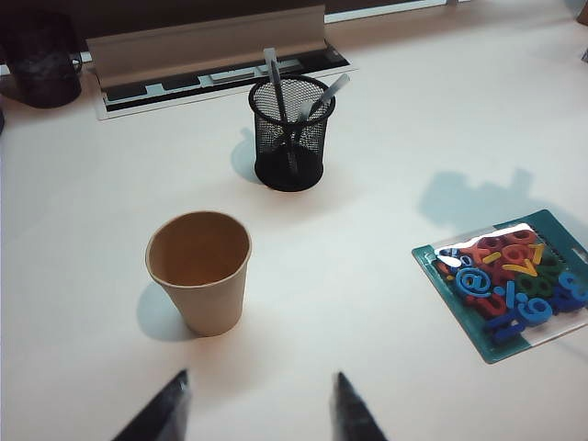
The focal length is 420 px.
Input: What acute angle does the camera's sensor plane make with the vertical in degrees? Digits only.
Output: 49
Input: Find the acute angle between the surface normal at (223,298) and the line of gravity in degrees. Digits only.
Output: 83
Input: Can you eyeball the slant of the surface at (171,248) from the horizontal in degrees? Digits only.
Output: 83
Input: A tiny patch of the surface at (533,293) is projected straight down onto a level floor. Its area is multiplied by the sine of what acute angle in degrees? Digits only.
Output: 89
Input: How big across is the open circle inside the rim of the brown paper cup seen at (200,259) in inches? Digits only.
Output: 3
